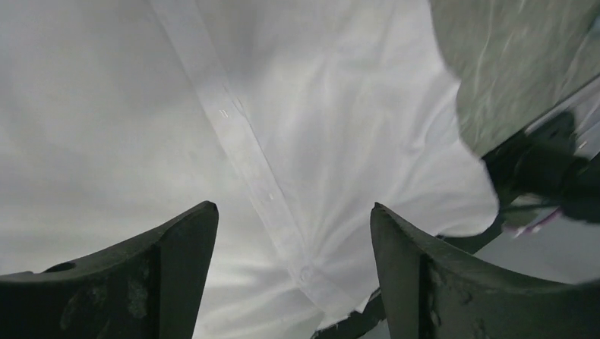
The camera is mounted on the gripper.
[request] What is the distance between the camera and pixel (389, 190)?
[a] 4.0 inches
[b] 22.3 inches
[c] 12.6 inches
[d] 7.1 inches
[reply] [c] 12.6 inches
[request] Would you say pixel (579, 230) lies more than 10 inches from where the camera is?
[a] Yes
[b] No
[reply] [a] Yes
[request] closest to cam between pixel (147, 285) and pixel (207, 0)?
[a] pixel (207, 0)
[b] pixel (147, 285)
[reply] [b] pixel (147, 285)
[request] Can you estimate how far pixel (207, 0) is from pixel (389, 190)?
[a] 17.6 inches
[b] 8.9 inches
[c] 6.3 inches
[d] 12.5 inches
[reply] [b] 8.9 inches
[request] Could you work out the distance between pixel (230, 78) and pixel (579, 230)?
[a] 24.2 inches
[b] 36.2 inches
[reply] [a] 24.2 inches
